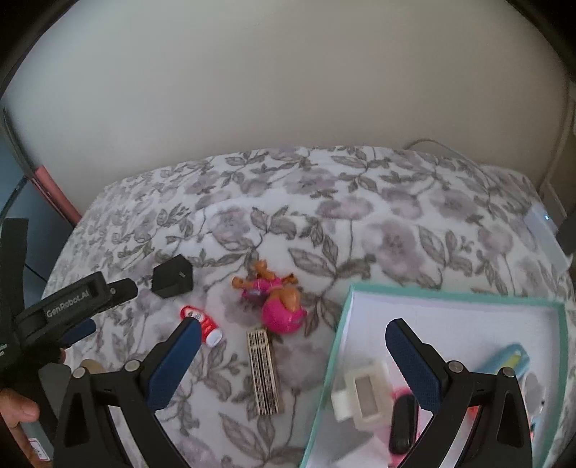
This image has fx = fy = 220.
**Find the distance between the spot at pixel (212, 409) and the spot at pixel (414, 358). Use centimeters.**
~19.8 centimeters

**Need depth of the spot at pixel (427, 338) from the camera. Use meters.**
Depth: 0.167 meters.

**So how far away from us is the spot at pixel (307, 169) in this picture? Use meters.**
Somewhere near 0.331 meters.

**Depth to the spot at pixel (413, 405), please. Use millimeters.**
About 101 millimeters from the camera.

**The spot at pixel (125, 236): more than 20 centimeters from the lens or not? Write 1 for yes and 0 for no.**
1

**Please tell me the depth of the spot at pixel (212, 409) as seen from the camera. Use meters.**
Around 0.171 meters.

